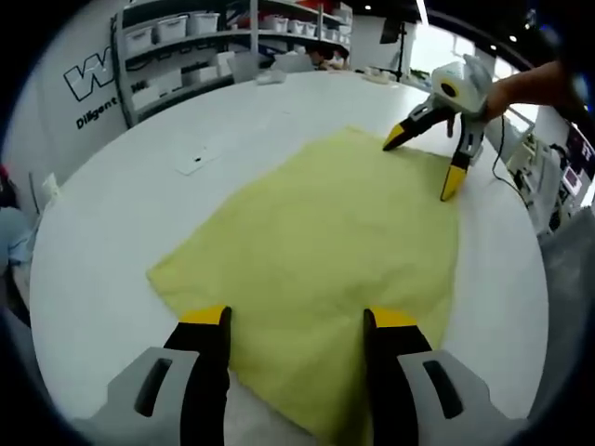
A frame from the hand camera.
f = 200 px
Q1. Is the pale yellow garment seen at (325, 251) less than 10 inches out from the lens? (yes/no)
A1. Yes.

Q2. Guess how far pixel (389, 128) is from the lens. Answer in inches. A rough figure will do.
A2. Around 14 inches.

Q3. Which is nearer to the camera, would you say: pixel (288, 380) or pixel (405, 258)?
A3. Pixel (288, 380).

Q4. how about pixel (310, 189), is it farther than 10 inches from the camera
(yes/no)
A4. No.

